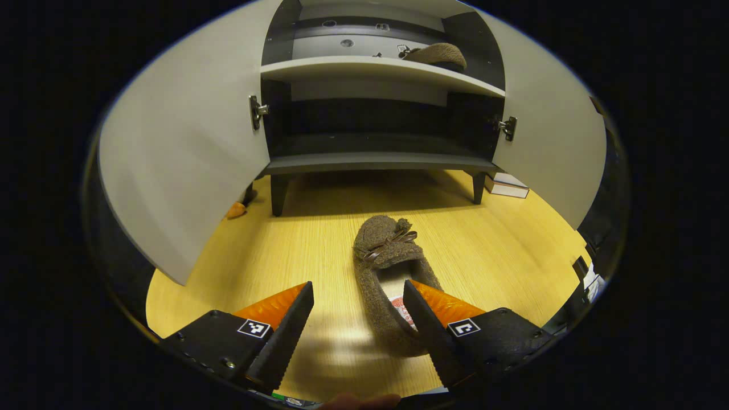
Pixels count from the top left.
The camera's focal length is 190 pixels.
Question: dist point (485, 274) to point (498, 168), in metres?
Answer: 0.24 m

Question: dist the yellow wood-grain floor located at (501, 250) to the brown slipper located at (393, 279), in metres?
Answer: 0.23 m

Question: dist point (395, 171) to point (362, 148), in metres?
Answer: 0.20 m

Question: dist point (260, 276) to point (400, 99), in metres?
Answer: 0.57 m

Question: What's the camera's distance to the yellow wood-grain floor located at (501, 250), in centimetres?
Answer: 26 cm

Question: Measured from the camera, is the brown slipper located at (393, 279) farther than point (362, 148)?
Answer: no

